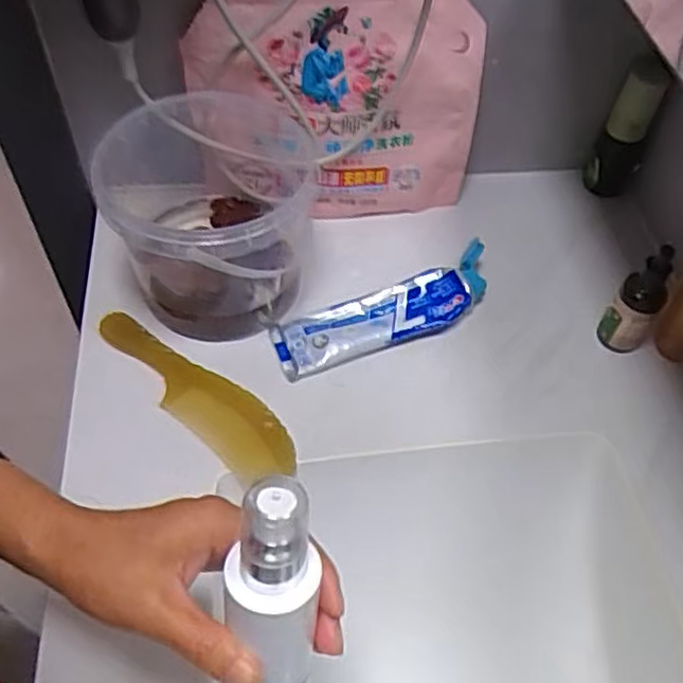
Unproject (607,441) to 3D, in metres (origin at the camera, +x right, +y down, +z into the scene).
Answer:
(0.209, 0.078, 0.551)

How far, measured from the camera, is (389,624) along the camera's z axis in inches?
23.32

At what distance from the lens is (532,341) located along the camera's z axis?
1.992 feet

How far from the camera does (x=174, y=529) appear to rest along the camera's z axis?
33.0 cm

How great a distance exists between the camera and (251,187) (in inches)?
25.62

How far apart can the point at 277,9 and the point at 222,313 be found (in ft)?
0.79

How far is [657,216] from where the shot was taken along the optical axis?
72.0 centimetres

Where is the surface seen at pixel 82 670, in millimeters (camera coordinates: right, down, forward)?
(-155, 197, 442)

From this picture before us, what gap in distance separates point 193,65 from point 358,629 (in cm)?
48.6

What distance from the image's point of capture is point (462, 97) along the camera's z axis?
0.60 meters

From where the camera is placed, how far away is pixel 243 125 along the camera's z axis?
603 millimetres

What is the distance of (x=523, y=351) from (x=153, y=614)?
1.273 ft

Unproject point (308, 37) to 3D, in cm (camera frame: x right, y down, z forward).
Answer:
(-2.5, -23.7, 53.9)

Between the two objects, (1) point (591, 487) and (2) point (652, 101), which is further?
(2) point (652, 101)

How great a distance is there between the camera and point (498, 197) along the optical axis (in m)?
0.72

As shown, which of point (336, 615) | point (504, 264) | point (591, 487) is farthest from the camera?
point (504, 264)

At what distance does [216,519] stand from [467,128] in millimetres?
441

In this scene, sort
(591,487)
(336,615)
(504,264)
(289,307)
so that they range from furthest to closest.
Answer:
1. (504,264)
2. (289,307)
3. (591,487)
4. (336,615)

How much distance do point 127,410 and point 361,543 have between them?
21.5cm

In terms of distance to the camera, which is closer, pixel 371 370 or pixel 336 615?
pixel 336 615

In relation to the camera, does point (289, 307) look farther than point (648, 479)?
Yes

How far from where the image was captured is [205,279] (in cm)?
57.6

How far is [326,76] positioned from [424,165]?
0.13 m
